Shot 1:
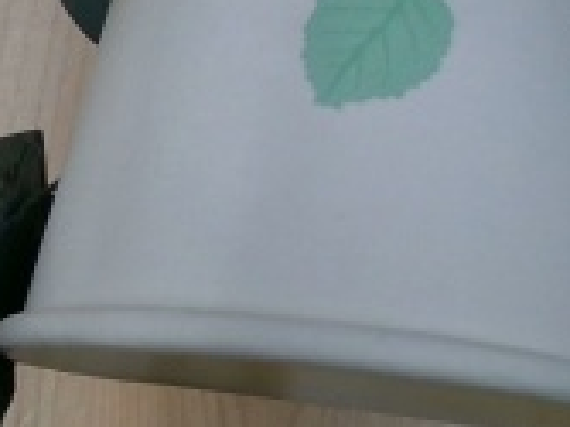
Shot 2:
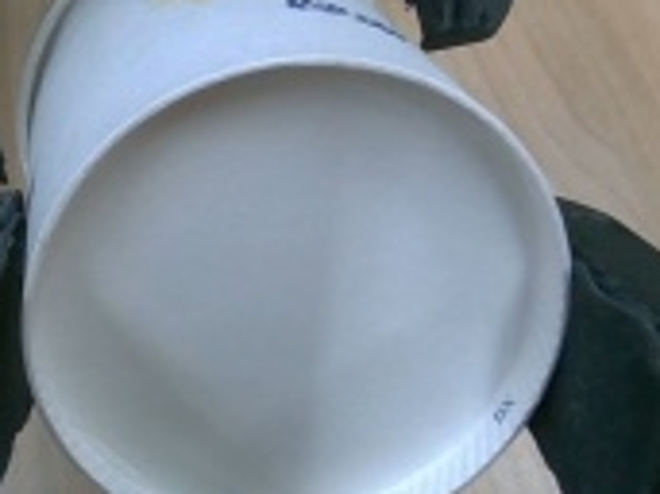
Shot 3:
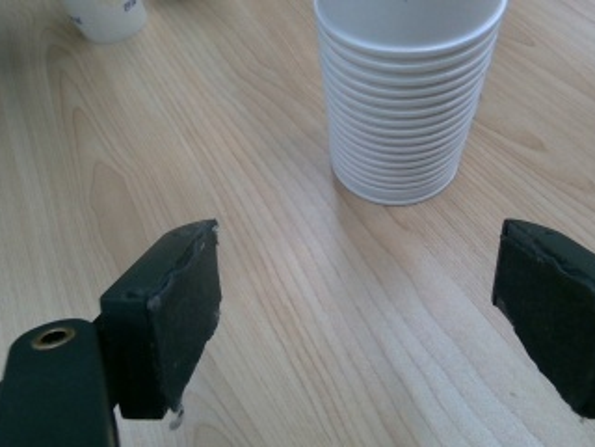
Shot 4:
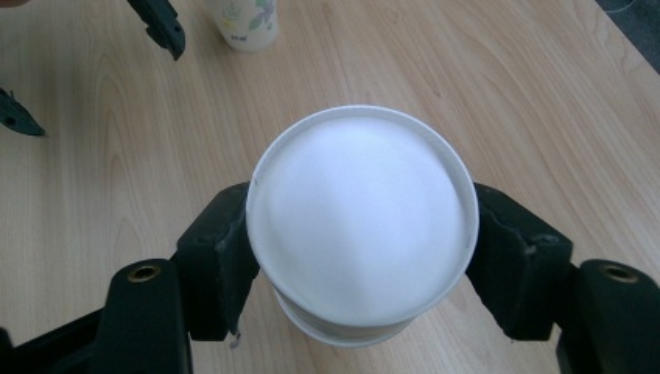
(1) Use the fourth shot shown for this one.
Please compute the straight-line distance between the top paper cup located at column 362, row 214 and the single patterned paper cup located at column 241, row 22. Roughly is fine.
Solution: A string stretched from the top paper cup located at column 362, row 214 to the single patterned paper cup located at column 241, row 22 would measure 26 cm.
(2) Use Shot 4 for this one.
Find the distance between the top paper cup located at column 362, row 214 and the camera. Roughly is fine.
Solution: The distance from the camera to the top paper cup located at column 362, row 214 is 8 cm.
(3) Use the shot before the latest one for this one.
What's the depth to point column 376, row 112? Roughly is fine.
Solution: The camera sees point column 376, row 112 at a depth of 16 cm.
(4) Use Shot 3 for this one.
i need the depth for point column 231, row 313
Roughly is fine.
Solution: Relative to the camera, point column 231, row 313 sits at a depth of 20 cm.
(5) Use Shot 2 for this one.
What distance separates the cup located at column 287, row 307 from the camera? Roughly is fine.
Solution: The depth of the cup located at column 287, row 307 is 8 cm.
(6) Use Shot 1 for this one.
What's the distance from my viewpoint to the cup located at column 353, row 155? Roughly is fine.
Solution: Along the camera's viewing axis, the cup located at column 353, row 155 is 6 cm out.
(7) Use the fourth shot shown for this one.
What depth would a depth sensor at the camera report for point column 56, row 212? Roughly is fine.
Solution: From where the picture was taken, point column 56, row 212 is about 27 cm away.
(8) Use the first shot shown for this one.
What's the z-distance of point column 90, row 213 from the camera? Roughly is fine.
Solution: From the lens, point column 90, row 213 is about 7 cm away.
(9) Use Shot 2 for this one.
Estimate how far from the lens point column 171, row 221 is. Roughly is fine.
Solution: Point column 171, row 221 sits 8 cm from the camera.
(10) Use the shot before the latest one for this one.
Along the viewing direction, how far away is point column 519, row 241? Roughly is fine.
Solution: The distance between the camera and point column 519, row 241 comes out to 8 cm.
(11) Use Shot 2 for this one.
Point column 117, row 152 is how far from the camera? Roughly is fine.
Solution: The scene depth at point column 117, row 152 is 7 cm.
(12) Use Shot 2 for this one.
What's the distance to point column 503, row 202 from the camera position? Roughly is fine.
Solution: The distance between the camera and point column 503, row 202 comes out to 8 cm.
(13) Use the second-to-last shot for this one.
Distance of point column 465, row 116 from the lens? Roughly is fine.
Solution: The camera sees point column 465, row 116 at a depth of 17 cm.
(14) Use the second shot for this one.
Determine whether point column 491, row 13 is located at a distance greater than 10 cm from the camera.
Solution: Yes
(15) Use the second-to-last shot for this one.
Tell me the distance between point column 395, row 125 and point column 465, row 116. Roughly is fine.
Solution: Point column 395, row 125 and point column 465, row 116 sit about 3 cm from each other.
